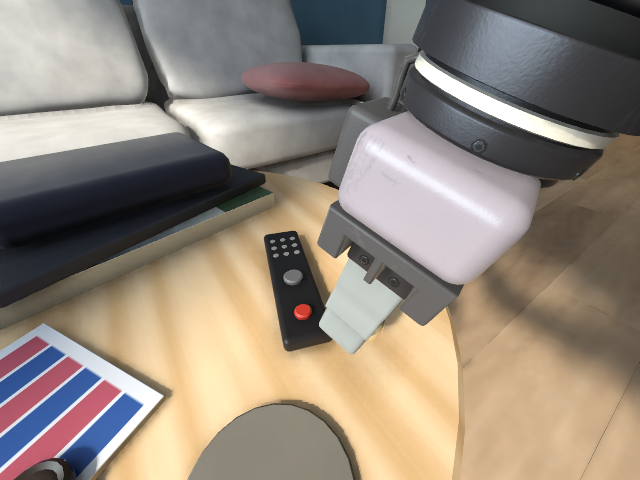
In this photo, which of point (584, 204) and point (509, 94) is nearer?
point (509, 94)

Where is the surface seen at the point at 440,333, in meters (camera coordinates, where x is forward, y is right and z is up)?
(0.224, 0.098, -0.076)

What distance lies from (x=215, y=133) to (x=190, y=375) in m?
0.725

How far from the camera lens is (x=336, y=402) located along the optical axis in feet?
0.592

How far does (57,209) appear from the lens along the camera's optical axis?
0.840 ft

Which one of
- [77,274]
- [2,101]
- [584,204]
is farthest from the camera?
[584,204]

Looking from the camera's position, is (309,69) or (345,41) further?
(345,41)

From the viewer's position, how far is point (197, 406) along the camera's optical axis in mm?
179

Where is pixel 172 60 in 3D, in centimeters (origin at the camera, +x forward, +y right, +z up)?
(101.3, -54.2, 65.9)

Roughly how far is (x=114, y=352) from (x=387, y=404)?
0.671 ft

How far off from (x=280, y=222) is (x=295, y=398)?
22.7cm

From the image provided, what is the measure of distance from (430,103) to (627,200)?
6.180 feet

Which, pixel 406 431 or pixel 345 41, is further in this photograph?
pixel 345 41

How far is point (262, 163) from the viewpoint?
87.4 cm

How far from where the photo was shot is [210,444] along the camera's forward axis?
15.7 cm

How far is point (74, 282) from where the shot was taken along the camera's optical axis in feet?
0.833

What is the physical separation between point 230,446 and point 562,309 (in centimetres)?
95.1

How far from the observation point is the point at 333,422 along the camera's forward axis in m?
0.171

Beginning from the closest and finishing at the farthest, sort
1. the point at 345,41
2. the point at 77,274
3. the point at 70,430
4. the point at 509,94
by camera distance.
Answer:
the point at 509,94 < the point at 70,430 < the point at 77,274 < the point at 345,41

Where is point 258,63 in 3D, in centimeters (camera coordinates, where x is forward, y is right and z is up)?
(117.1, -26.1, 74.9)

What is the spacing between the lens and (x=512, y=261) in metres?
0.939

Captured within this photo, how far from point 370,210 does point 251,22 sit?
1.401 metres

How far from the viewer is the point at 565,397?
22.64 inches
